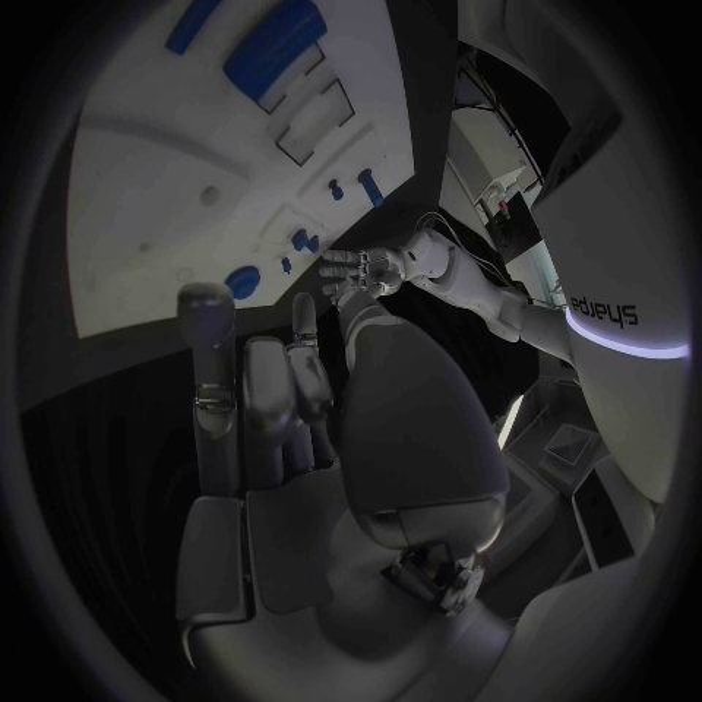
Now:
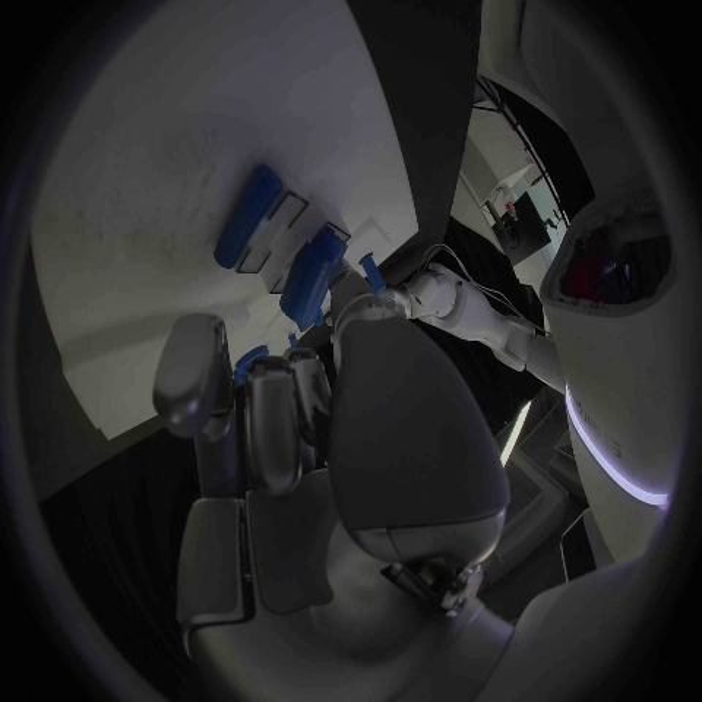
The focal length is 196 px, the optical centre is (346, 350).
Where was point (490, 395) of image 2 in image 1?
[482, 389]
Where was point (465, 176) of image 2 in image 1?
[460, 174]
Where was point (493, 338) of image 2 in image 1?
[486, 307]
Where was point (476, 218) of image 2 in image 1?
[470, 216]
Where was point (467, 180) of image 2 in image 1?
[461, 179]
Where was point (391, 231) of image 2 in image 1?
[388, 157]
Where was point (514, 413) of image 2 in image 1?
[505, 408]
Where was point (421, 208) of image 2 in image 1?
[417, 142]
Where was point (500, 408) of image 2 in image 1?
[493, 404]
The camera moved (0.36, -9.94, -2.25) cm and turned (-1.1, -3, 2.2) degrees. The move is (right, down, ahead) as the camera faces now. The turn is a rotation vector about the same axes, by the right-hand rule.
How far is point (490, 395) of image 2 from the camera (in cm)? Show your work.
Same point in image 1: (482, 389)
Lens distortion: too large to triangulate
Depth by eye ≈ 116.2 cm
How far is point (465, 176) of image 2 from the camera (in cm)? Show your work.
Same point in image 1: (460, 174)
Lens distortion: too large to triangulate
Depth by eye ≈ 106.8 cm
